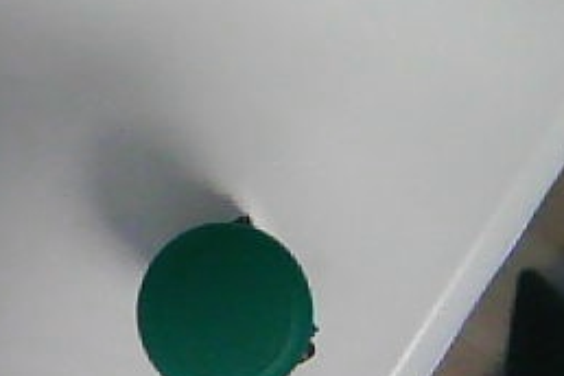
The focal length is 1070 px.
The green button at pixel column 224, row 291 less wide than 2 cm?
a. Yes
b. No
b
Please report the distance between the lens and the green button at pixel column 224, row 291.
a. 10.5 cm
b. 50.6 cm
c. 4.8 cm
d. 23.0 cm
d
